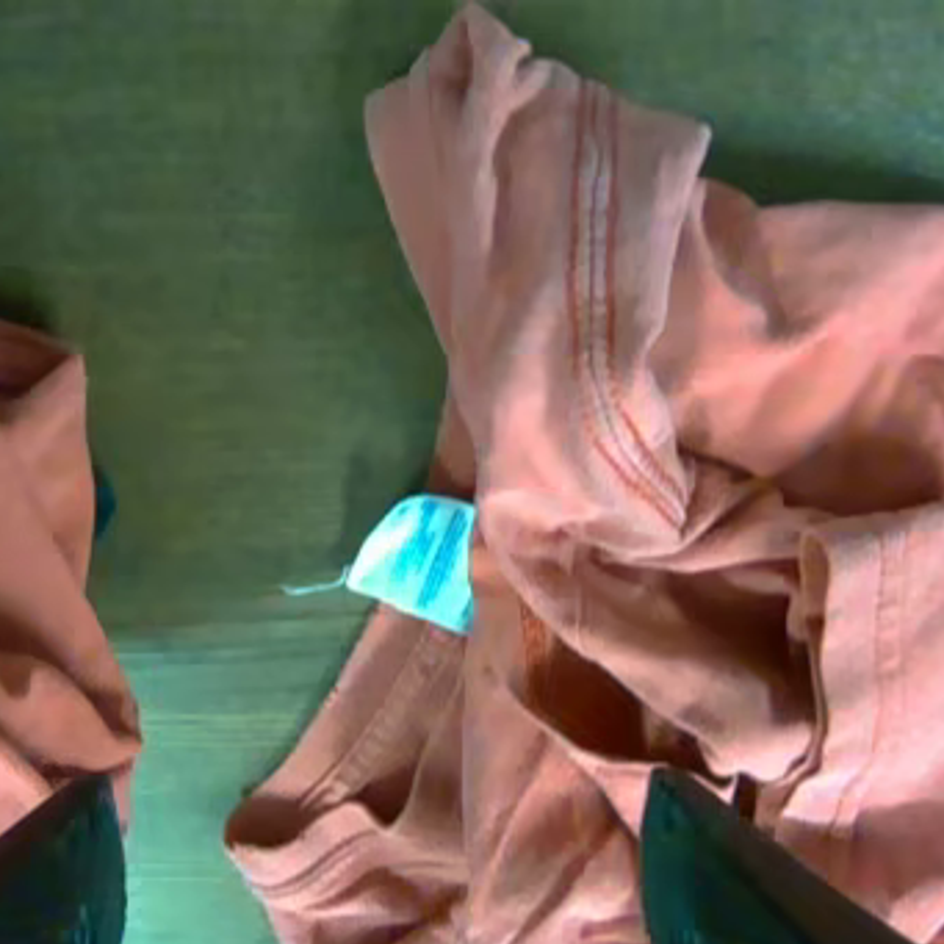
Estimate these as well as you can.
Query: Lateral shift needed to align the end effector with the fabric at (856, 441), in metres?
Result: 0.110 m right.
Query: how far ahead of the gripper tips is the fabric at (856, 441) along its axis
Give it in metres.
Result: 0.124 m.
